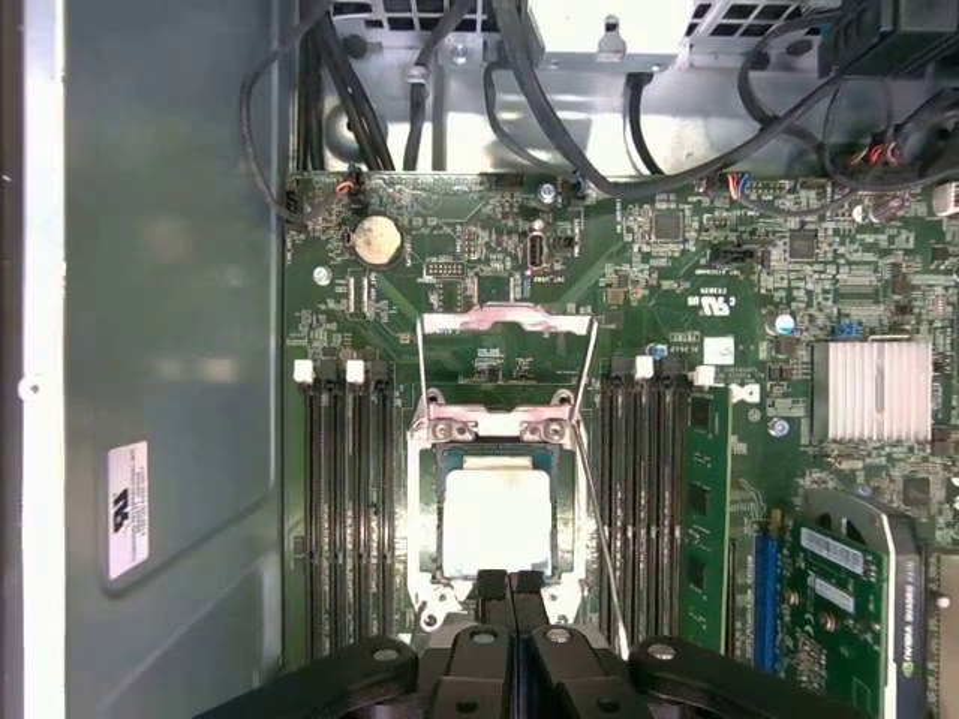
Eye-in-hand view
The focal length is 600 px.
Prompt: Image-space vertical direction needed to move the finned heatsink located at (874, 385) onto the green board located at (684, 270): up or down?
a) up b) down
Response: a) up

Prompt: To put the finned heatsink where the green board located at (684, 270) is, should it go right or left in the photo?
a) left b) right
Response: a) left

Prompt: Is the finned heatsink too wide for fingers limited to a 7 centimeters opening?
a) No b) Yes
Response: a) No

